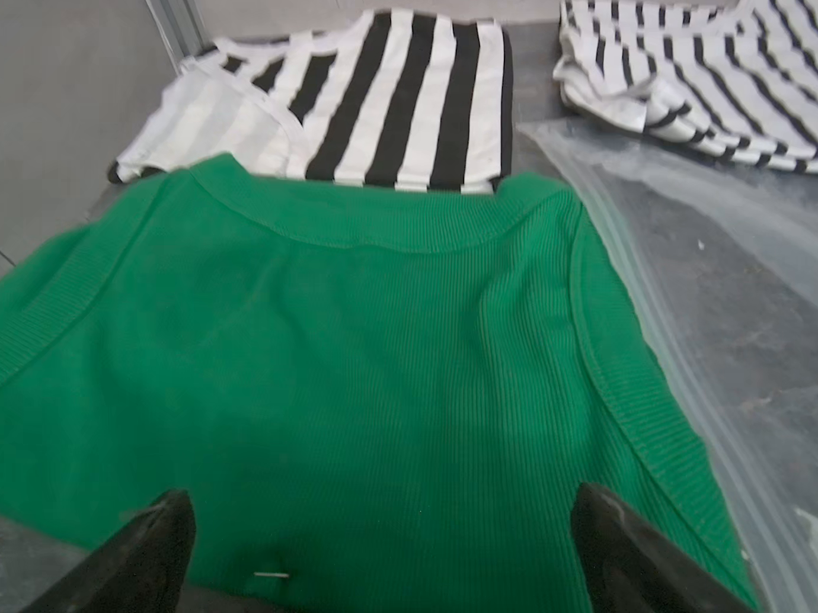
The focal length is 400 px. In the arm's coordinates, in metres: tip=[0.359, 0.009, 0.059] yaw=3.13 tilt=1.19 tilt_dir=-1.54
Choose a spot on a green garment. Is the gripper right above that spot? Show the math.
Green garment: at (373, 364)
Spot straight below the gripper: (393, 555)
Offset right in the image ≈ -0.007 m
Offset up in the image ≈ 0.062 m
Image right, in the arm's axes = (cos(yaw), sin(yaw)) = (cos(3.13), sin(3.13)) = (-1.000, 0.012)
Image up, in the arm's axes = (-sin(yaw), cos(yaw)) = (-0.012, -1.000)
Move = offset right × image right + offset up × image up = -0.007 × (-1.000, 0.012) + 0.062 × (-0.012, -1.000) = (0.006, -0.062) m
Target = tip + move = (0.359, 0.009) + (0.006, -0.062) = (0.365, -0.053) m
Length of the move = √(0.006² + (-0.062)²) = 0.062 m
Lined up (within 0.02 m)? 0.062 ≥ 0.02, so no
